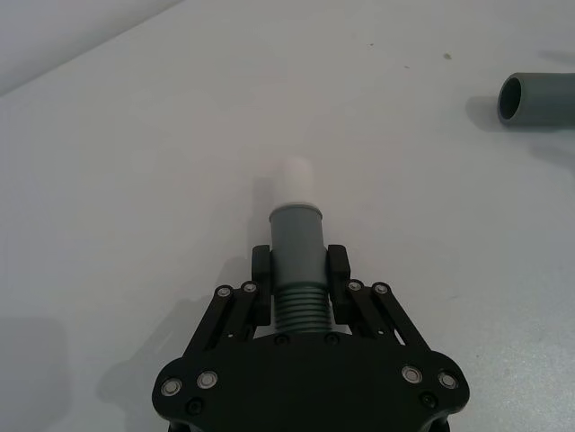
[INFO] the point at (411, 18) depth value (centimeters): 25.5
[INFO] the point at (230, 373) depth estimate (centimeters): 9.9
[INFO] the point at (57, 49) distance from viewpoint (centimeters): 21.9
[INFO] the point at (529, 316) observed depth (centimeters): 16.2
[INFO] distance camera to the point at (147, 310) (centimeters): 15.1
[INFO] nearer to lens (the point at (349, 39) / the point at (562, 91)): point at (562, 91)
